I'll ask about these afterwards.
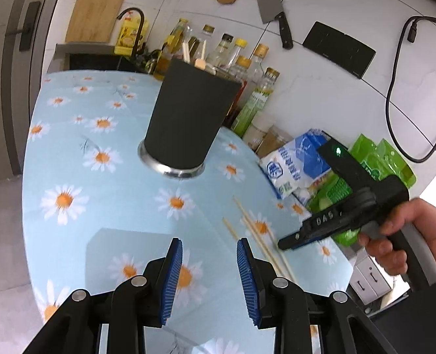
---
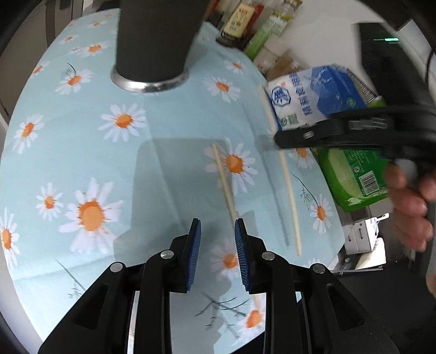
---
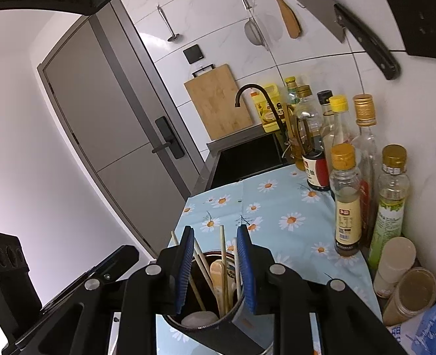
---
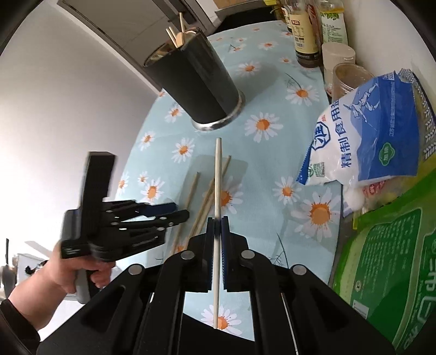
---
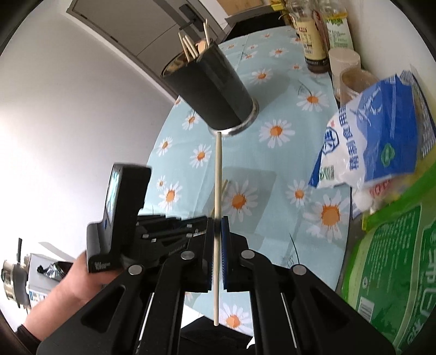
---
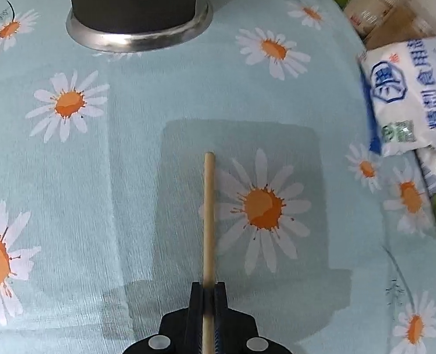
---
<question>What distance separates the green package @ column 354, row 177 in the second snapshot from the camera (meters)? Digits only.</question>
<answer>0.210</answer>
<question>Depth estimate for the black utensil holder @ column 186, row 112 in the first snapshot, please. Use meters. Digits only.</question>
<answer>0.251</answer>
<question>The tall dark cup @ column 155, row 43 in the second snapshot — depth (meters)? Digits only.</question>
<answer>0.123</answer>
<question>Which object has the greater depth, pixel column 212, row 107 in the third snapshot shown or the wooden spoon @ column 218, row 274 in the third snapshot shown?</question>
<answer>pixel column 212, row 107 in the third snapshot shown</answer>
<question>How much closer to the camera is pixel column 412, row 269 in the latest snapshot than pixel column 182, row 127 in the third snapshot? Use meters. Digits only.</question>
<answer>1.002</answer>
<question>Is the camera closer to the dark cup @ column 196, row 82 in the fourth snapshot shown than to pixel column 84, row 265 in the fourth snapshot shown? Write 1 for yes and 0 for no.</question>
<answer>0</answer>
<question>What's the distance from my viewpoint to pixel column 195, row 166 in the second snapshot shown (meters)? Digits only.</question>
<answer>0.168</answer>
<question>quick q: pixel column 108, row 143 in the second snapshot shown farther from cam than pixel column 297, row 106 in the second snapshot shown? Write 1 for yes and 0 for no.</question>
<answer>0</answer>
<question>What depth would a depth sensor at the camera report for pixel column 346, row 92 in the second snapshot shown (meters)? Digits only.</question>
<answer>0.178</answer>
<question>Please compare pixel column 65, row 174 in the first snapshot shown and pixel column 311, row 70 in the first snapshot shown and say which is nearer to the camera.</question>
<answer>pixel column 65, row 174 in the first snapshot shown</answer>
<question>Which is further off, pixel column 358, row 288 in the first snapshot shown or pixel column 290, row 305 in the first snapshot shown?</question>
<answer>pixel column 358, row 288 in the first snapshot shown</answer>
